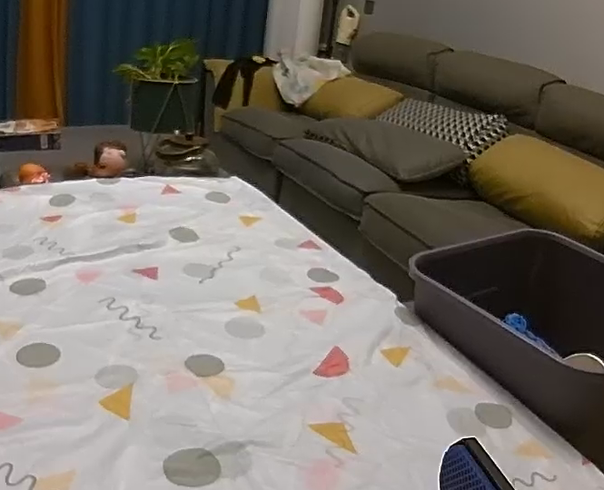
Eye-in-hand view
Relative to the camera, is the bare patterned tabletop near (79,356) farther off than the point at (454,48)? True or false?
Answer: False.
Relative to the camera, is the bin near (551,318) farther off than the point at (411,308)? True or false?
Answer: True.
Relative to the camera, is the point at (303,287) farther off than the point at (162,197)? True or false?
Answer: False.
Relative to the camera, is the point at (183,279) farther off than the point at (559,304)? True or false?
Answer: False.
